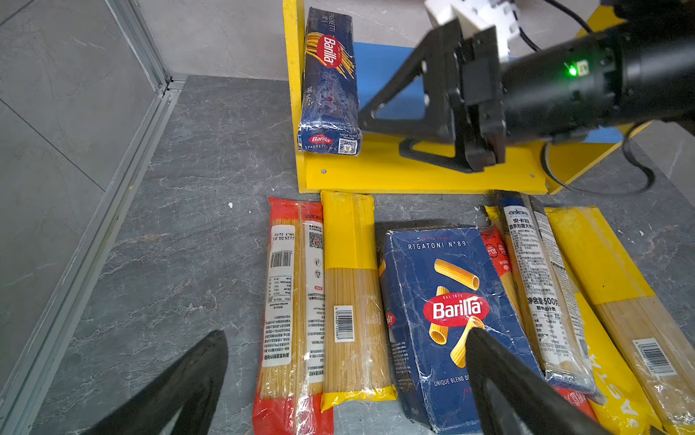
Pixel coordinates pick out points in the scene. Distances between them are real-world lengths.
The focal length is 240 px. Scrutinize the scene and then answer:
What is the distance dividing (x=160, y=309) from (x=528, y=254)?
51.0 centimetres

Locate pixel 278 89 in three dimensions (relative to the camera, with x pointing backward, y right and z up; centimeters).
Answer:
(-55.3, -15.7, 25.4)

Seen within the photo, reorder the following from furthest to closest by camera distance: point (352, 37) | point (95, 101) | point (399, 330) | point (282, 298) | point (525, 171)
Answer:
point (525, 171) → point (95, 101) → point (352, 37) → point (282, 298) → point (399, 330)

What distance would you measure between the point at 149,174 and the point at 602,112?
558 millimetres

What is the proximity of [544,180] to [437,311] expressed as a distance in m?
0.393

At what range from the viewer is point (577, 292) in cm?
37.2

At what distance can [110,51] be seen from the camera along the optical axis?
43.5 cm

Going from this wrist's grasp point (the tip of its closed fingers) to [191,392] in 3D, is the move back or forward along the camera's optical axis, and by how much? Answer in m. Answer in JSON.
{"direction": "back", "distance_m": 0.019}

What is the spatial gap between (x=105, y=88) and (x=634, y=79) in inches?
26.24

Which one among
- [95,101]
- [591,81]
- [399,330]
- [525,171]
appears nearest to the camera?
[591,81]

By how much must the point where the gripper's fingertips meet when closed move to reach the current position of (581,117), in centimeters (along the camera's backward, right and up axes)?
(-6.1, 15.1, 10.5)

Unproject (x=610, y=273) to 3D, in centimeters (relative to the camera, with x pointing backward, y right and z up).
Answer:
(-36.8, 39.9, -9.2)

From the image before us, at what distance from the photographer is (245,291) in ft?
1.096

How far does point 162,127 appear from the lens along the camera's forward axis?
0.465 metres

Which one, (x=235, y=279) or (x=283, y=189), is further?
(x=283, y=189)

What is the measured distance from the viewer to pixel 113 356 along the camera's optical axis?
11.14 inches

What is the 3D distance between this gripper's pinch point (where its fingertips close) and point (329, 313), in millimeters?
219

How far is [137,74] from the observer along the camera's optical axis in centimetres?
50.0

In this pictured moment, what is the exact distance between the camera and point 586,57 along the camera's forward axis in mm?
146

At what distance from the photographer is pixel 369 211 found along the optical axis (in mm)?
393

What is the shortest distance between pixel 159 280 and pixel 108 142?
278 mm

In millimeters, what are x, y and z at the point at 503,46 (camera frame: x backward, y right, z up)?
(-175, 113, 110)

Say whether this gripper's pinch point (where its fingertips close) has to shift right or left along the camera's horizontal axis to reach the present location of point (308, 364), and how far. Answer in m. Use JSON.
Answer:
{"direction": "left", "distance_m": 0.043}

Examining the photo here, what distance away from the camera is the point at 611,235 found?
0.391 m

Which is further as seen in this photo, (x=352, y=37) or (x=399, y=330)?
(x=352, y=37)

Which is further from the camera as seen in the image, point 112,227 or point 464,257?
point 112,227

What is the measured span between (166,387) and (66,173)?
47.2 centimetres
